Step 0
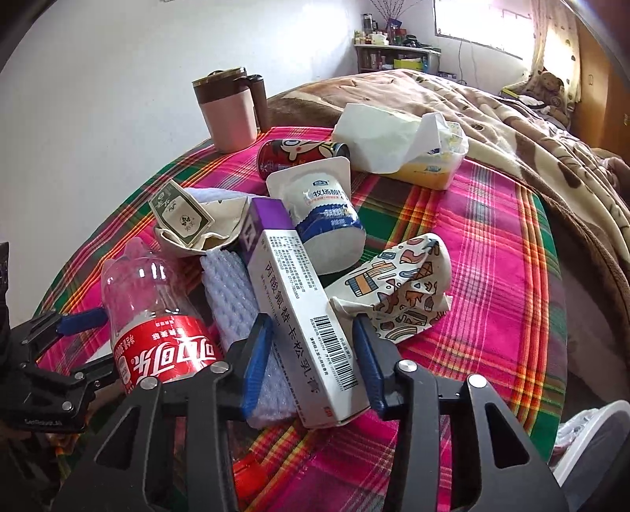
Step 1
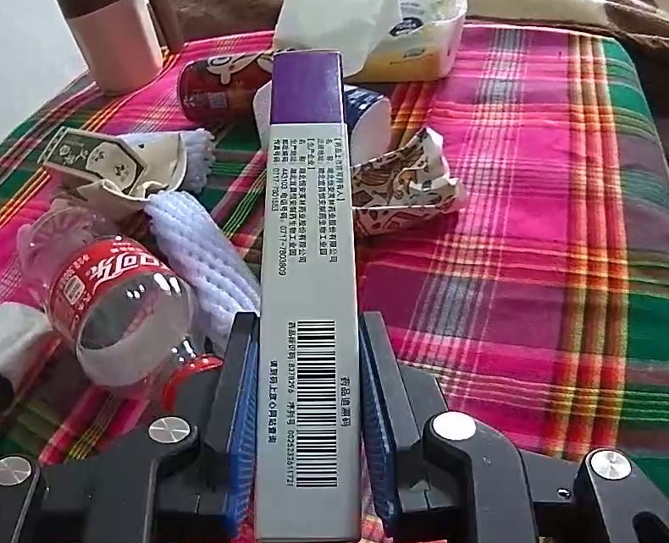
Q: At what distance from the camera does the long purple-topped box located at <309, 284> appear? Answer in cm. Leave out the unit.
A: 11.3
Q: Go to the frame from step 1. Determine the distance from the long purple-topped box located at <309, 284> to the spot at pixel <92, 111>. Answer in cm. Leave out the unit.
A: 43.1
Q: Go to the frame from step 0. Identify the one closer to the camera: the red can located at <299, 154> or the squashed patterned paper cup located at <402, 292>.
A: squashed patterned paper cup
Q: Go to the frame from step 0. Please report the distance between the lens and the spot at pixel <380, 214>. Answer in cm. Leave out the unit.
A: 20.4
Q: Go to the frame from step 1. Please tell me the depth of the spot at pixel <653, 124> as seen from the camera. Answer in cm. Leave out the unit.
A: 28.9
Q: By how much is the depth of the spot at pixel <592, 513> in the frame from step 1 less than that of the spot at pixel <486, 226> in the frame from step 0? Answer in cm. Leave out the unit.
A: 11.4
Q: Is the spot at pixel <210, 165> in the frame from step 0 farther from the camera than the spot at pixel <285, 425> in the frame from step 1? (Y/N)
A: Y.
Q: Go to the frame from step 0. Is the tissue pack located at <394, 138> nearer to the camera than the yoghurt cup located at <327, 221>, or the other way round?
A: yoghurt cup
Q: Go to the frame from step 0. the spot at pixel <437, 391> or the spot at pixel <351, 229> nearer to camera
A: spot at pixel <437, 391>
